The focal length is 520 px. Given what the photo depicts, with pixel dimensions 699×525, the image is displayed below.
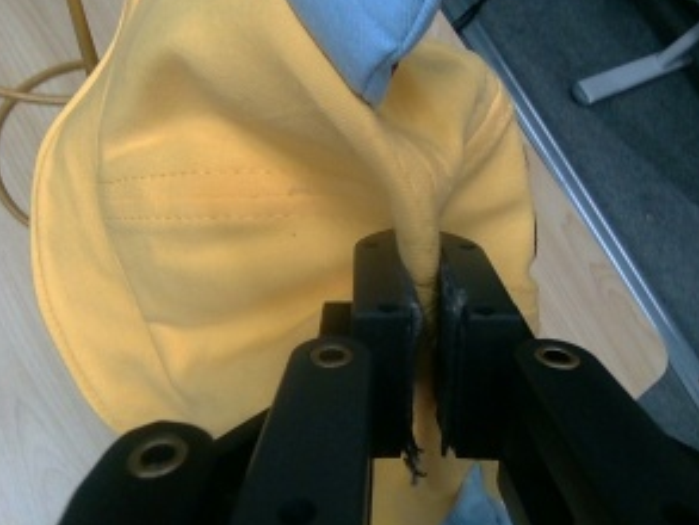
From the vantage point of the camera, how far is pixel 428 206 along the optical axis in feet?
0.31

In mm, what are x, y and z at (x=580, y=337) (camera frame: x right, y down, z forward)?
(207, 67, 459)

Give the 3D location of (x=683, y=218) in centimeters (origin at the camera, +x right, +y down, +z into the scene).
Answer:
(92.1, -12.2, 139.6)

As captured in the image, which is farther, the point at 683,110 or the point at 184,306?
the point at 683,110

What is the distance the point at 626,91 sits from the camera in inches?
58.46

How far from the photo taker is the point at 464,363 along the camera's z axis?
0.08 m

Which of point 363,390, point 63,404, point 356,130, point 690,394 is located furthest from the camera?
point 690,394

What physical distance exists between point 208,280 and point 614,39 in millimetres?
1778

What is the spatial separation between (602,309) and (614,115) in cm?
119.0

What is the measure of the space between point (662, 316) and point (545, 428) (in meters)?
1.44

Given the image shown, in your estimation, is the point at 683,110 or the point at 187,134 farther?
the point at 683,110

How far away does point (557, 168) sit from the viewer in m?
1.32

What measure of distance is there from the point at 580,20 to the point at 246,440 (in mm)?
1791

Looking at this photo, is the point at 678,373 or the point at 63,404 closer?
the point at 63,404

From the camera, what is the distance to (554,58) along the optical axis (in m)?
1.45

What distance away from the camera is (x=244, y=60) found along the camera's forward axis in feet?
0.35

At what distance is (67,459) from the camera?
327 millimetres

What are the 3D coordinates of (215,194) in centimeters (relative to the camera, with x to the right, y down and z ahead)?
(-3.5, -1.8, 13.5)

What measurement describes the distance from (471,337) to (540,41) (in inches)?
63.26

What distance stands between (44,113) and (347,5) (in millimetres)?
382

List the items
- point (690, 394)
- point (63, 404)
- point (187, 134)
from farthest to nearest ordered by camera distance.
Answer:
point (690, 394) → point (63, 404) → point (187, 134)

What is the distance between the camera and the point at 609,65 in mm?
1501

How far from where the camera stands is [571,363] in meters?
0.07
